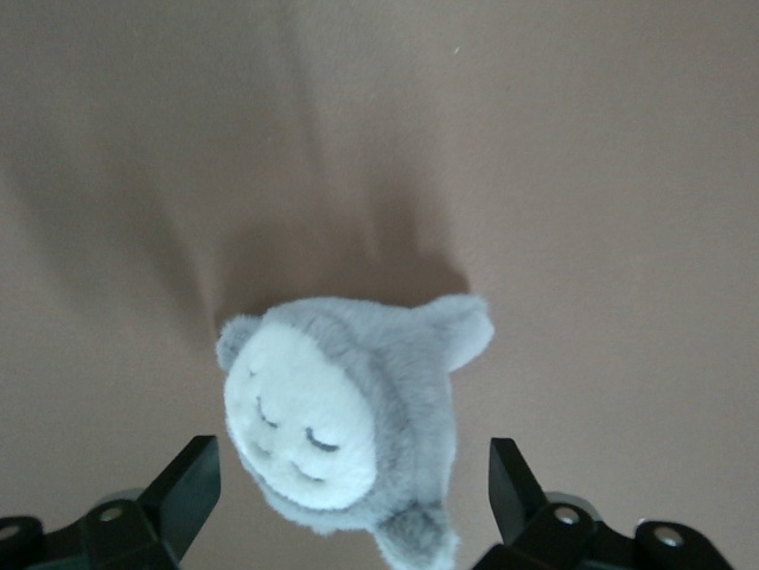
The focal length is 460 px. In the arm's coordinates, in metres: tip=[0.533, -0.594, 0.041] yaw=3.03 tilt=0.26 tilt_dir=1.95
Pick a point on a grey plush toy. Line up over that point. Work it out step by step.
Grey plush toy: at (344, 428)
Going straight down, the gripper lands at: (354, 464)
Gap right in the picture ≈ -0.003 m
Gap up in the picture ≈ 0.028 m
Picture right, in the arm's axes = (cos(yaw), sin(yaw)) = (cos(3.03), sin(3.03)) = (-0.994, 0.111)
Picture up, in the arm's axes = (-sin(yaw), cos(yaw)) = (-0.111, -0.994)
Move = gap right * picture right + gap up * picture up = -0.003 * (-0.994, 0.111) + 0.028 * (-0.111, -0.994) = (0.000, -0.028) m
New position = tip + move = (0.533, -0.594) + (0.000, -0.028) = (0.533, -0.622) m
Length of the move = sqrt(0.000^2 + (-0.028)^2) = 0.028 m
Lined up already (within 0.02 m)? 0.028 >= 0.02, so no
